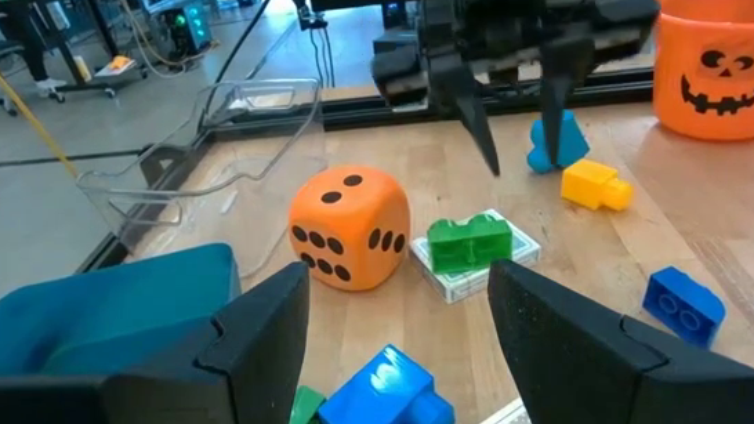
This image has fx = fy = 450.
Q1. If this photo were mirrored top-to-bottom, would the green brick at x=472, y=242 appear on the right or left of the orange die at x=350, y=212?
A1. right

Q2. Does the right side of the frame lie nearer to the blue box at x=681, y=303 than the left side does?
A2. yes

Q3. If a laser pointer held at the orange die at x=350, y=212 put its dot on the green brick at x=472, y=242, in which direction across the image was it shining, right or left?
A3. right

